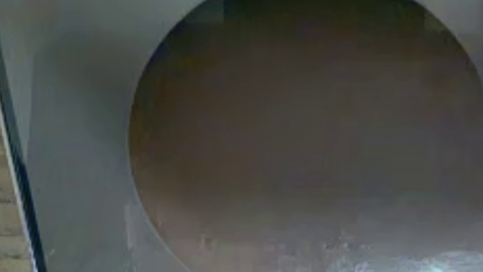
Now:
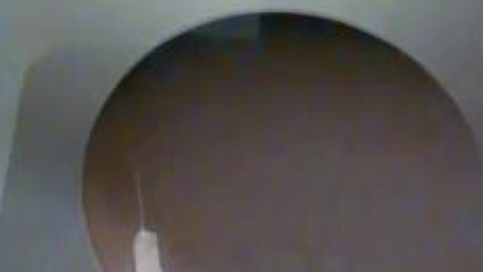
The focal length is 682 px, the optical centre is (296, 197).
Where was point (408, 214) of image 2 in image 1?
[425, 158]
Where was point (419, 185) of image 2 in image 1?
[435, 131]
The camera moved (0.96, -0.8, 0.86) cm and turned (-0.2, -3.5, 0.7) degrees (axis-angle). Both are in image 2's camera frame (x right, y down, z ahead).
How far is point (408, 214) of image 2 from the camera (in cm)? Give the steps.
In image 1: (425, 158)
Lens distortion: small
Without the rotation = (425, 158) rotated by (0.2, 3.5, -0.7) degrees = (468, 153)
Shift in y = 153 - 214 = -61 px
Pixels from centre = 153 - 197 = -44 px
Depth = (focal length · move down - pixels from centre · move ahead) / shift = (682 · (-0.8) - (-44) · 0.86) / (-61) = (-545.6 - (-37.84)) / (-61) = -507.76 / (-61) = 8.3 cm
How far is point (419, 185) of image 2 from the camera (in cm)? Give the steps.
In image 1: (435, 131)
Lens distortion: small
Without the rotation = (435, 131) rotated by (0.2, 3.5, -0.7) degrees = (478, 126)
Shift in x = 478 - 419 = 59 px
Pixels from centre = 478 - 296 = 182 px
Depth = (focal length · move right - pixels from centre · move ahead) / shift = (682 · 0.96 - 182 · 0.86) / 59 = (654.72 - 156.52) / 59 = 498.2 / 59 = 8.4 cm
